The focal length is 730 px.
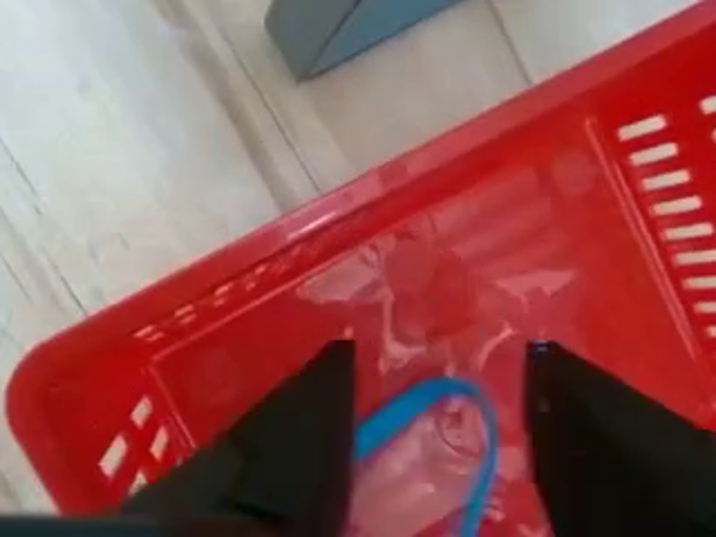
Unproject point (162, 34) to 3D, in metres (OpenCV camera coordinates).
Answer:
(-0.043, -0.051, 0.158)

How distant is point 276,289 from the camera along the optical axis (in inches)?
6.37

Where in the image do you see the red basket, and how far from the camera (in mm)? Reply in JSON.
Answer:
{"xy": [553, 323], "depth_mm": 181}

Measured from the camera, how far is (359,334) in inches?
6.60

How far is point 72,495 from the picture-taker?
100mm

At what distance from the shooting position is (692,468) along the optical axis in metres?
0.066

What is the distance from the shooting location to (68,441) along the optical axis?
4.02 inches

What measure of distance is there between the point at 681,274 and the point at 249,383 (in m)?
0.112

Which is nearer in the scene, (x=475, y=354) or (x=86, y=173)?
(x=86, y=173)

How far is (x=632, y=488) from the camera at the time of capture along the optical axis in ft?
0.231

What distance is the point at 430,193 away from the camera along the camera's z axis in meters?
0.170

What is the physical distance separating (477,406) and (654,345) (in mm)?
52

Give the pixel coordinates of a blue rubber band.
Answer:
[444, 448]

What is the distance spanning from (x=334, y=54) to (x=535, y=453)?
4.11 inches

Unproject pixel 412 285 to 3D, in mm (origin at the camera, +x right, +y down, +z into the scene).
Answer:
(13, 4, 171)

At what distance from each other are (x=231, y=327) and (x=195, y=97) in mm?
51

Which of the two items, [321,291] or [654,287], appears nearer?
[321,291]

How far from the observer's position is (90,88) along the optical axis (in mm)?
154
